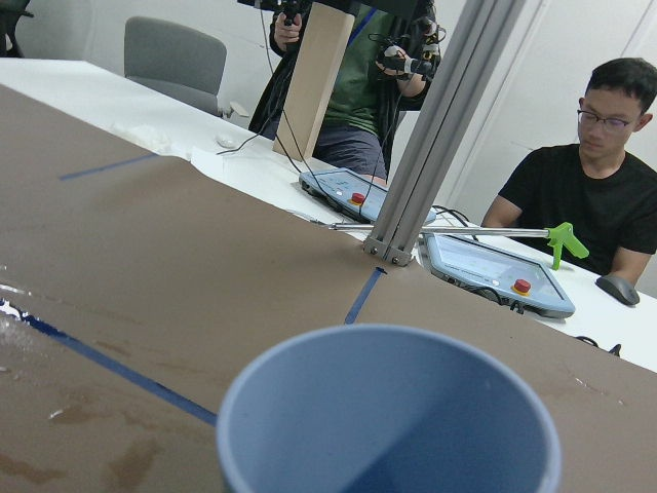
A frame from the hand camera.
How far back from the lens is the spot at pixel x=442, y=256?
964 mm
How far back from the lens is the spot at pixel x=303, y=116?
1292 mm
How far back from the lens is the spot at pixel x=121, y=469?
283 mm
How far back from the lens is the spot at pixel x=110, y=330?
382 mm
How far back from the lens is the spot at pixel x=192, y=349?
392 mm
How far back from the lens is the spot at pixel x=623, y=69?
1206 mm
